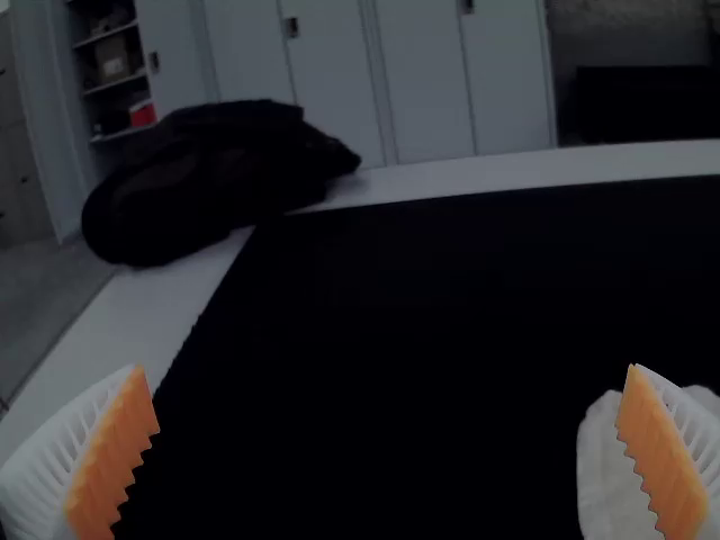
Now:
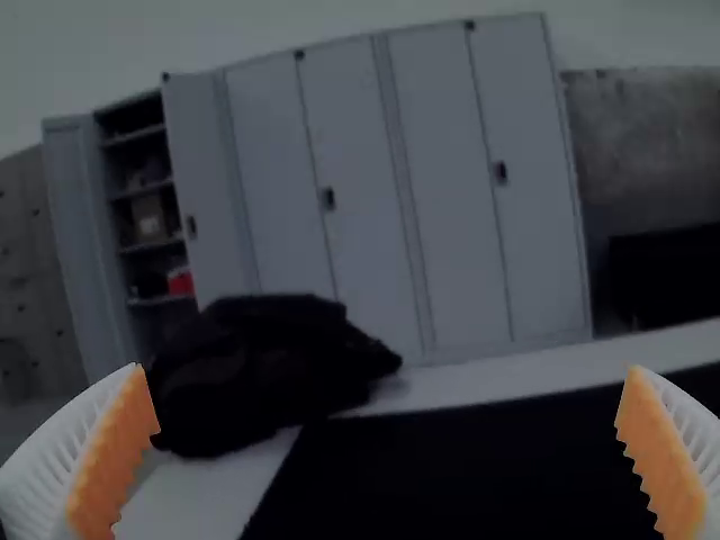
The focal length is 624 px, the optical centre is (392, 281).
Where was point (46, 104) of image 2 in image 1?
out of view
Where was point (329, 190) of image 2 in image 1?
[292, 18]
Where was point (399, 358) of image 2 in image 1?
[358, 157]
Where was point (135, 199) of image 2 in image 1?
[99, 44]
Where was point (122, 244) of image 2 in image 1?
[85, 87]
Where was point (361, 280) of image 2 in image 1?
[324, 102]
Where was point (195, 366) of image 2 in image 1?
[147, 169]
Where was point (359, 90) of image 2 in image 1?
out of view
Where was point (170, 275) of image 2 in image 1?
[132, 109]
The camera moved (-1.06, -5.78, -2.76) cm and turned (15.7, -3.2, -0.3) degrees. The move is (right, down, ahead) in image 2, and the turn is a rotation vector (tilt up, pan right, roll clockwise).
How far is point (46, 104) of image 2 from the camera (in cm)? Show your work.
Same point in image 1: out of view, so can't triangulate
Depth ≈ 388.7 cm
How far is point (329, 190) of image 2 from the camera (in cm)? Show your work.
Same point in image 1: (292, 18)
Lens distortion: too large to triangulate
Depth ≈ 346.2 cm
